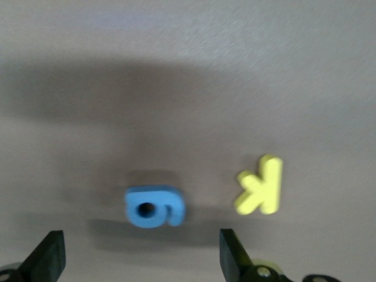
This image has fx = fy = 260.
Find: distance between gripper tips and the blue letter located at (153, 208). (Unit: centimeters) Distance is 2.3 cm.
